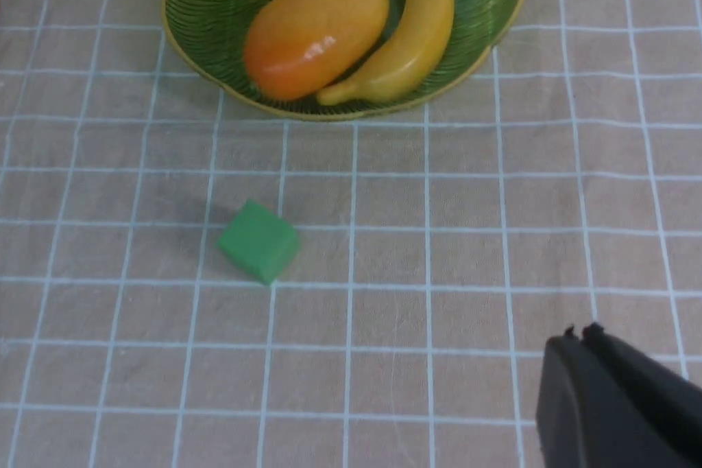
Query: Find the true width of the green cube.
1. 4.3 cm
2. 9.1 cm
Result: 1
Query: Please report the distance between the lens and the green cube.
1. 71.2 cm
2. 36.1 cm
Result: 2
